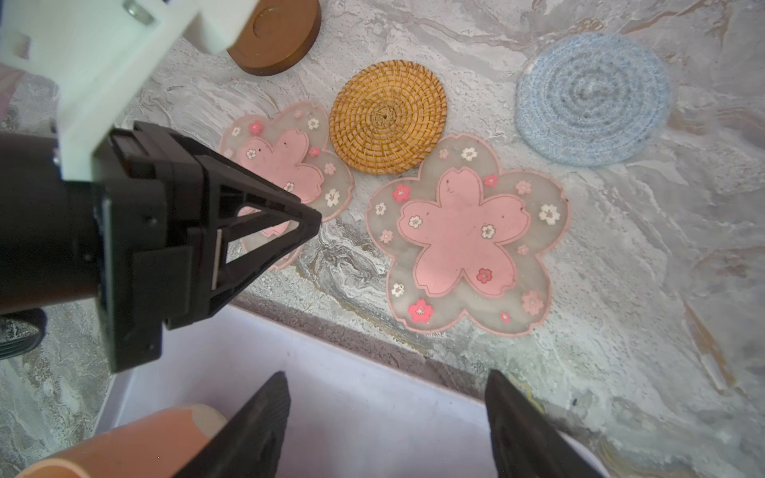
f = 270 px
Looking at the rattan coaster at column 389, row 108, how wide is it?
10.7 cm.

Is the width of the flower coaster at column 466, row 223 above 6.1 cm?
Yes.

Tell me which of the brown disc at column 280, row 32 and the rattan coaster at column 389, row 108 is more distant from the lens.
The brown disc.

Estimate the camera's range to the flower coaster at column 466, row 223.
21.4 cm.

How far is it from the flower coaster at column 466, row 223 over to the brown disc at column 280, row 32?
26.8 cm.

